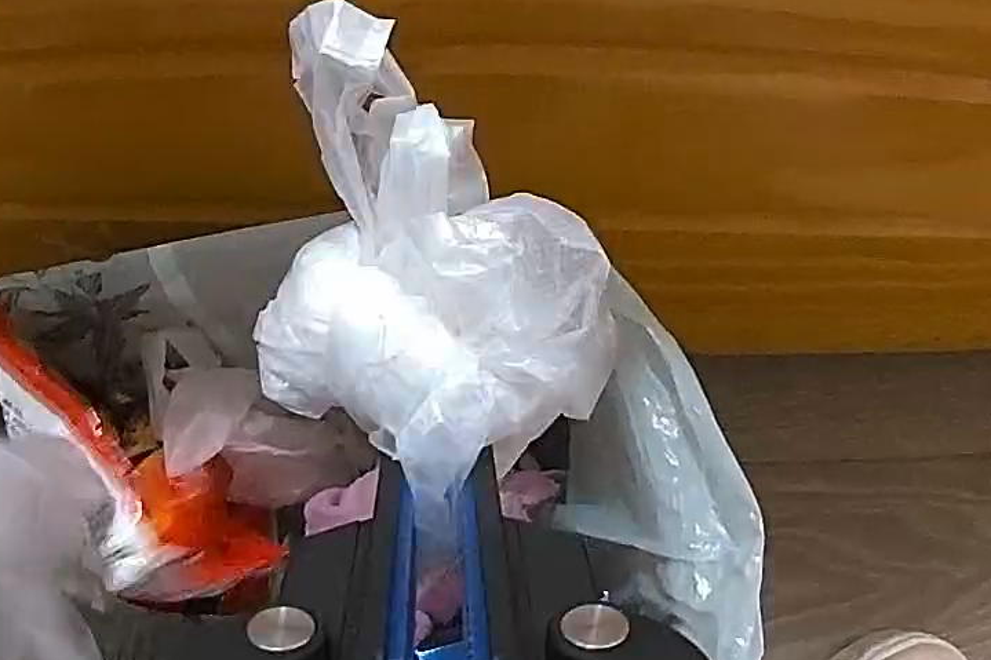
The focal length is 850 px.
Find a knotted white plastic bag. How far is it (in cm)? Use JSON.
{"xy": [447, 318], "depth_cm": 12.3}
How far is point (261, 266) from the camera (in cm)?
28.3
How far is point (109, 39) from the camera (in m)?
0.231
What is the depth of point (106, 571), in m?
0.247
